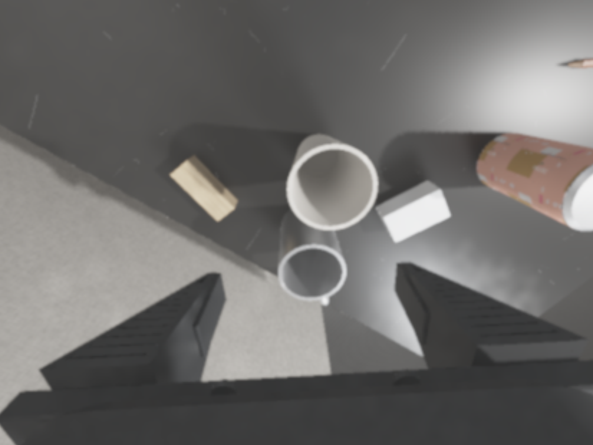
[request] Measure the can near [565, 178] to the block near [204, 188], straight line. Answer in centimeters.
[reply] 33.3
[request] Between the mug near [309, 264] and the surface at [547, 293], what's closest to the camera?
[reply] mug near [309, 264]
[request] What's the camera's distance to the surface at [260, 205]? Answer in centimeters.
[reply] 34.0
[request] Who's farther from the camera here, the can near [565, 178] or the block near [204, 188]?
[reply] block
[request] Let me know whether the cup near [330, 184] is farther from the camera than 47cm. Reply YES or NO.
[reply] NO
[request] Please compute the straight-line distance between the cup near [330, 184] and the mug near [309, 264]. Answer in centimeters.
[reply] 10.2
